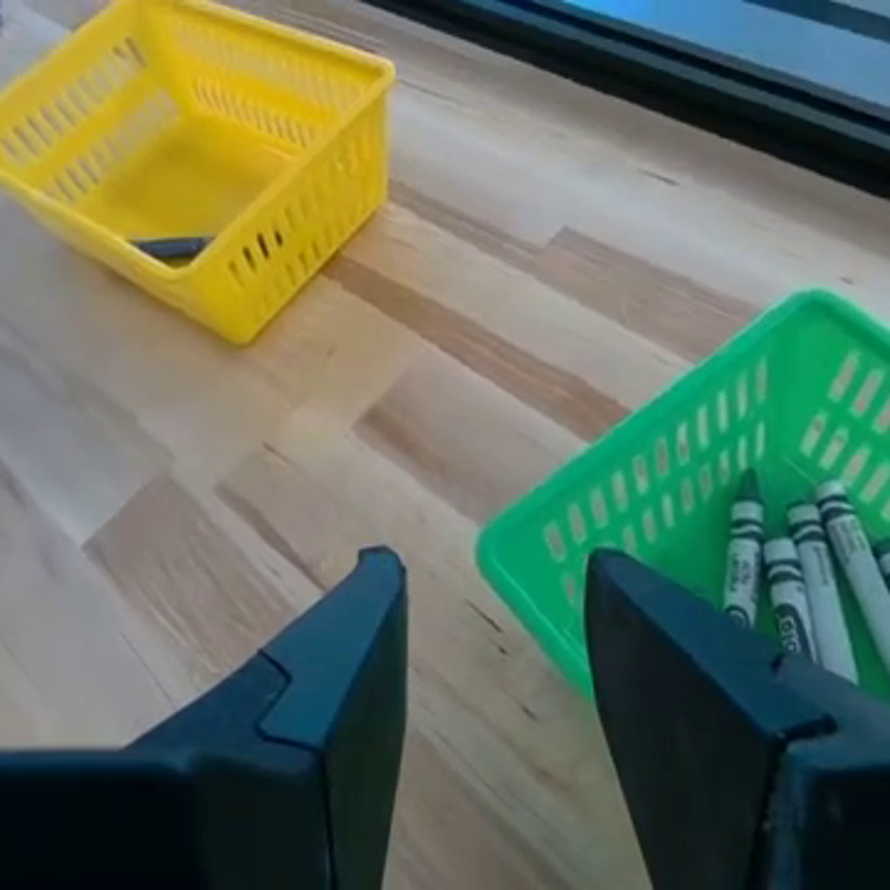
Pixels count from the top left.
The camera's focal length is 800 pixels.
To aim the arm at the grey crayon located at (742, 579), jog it 73 mm to the right and 55 mm down.
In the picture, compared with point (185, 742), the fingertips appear higher.
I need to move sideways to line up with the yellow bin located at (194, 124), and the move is 123 mm to the left.
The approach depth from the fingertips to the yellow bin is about 307 mm.
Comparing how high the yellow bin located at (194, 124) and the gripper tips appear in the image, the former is higher.
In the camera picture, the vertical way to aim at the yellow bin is up.
